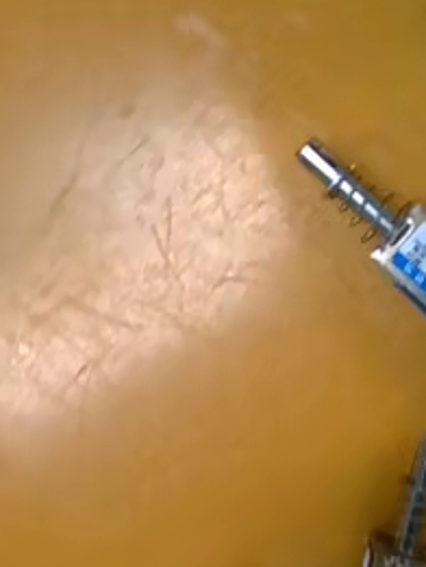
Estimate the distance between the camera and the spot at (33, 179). Roughly 181mm
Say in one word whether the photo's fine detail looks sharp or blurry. Blurry
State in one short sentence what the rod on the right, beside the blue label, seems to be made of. It seems to be made of shiny metal.
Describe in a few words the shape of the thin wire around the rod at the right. A spiral coil
